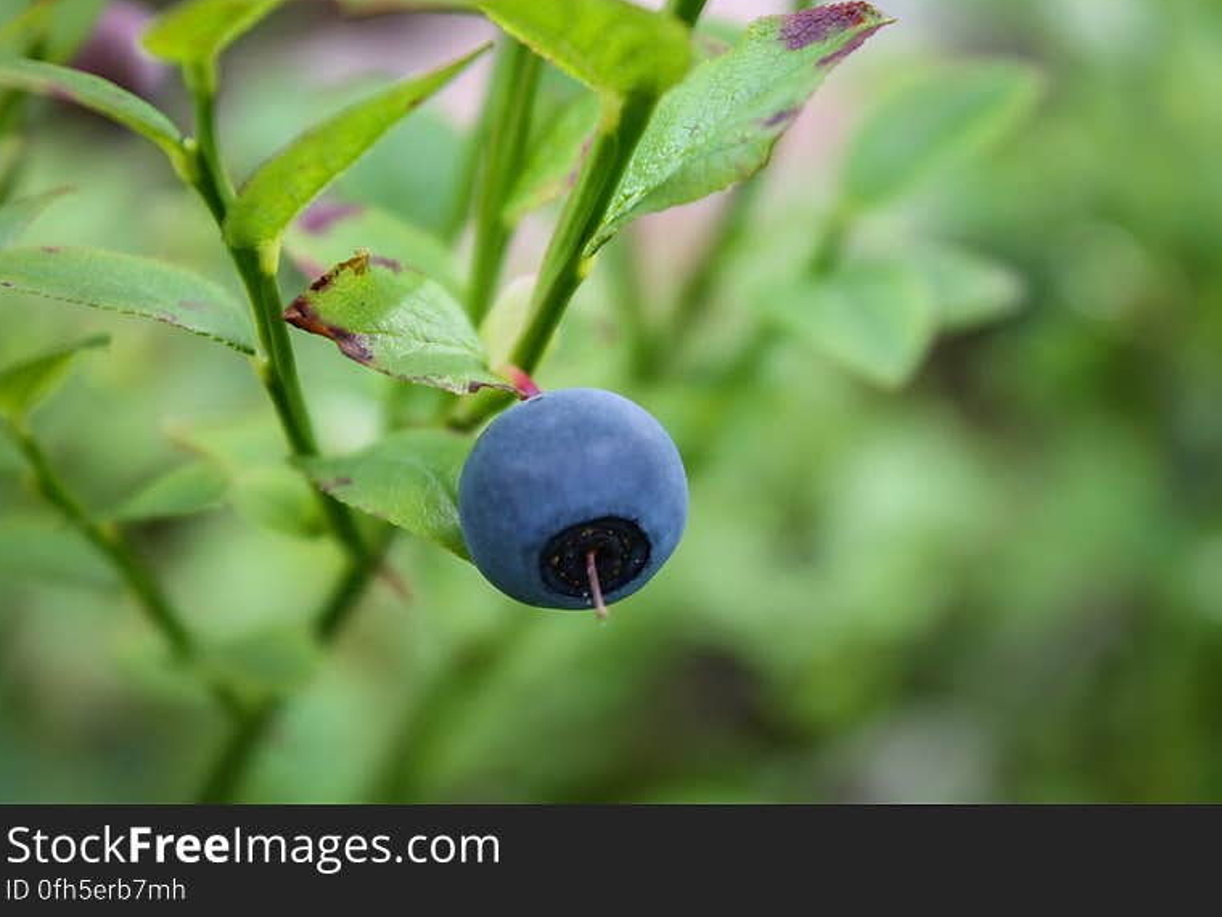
**Question:** What's the depth of the blueberry in this frame?
**Answer:** 7.9 cm

**Question:** Distance of the leaf with purple spot at (x=735, y=110) from the lens?
**Answer:** 8.1 cm

**Question:** What's the camera depth reading for the spot at pixel (x=351, y=324)?
**Answer:** 8.0 cm

**Question:** What's the distance to the spot at pixel (x=568, y=135) from the camera position?
**Answer:** 9.1 cm

**Question:** Along the viewing direction, how far away is the spot at pixel (x=426, y=491)?
**Answer:** 8.4 cm

**Question:** Quick one: depth of the spot at pixel (x=698, y=123)?
**Answer:** 8.2 cm

